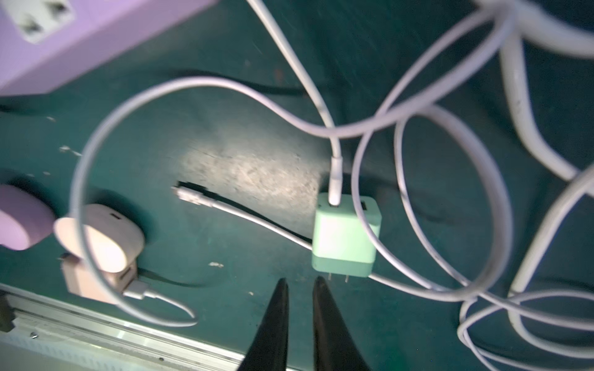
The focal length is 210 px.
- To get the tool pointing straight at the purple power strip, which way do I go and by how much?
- Needs 97 mm to the left and 103 mm up to point at the purple power strip.
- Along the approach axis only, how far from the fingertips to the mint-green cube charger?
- Roughly 37 mm.
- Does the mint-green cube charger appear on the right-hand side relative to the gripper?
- yep
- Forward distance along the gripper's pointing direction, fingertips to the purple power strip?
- 62 mm from the fingertips.
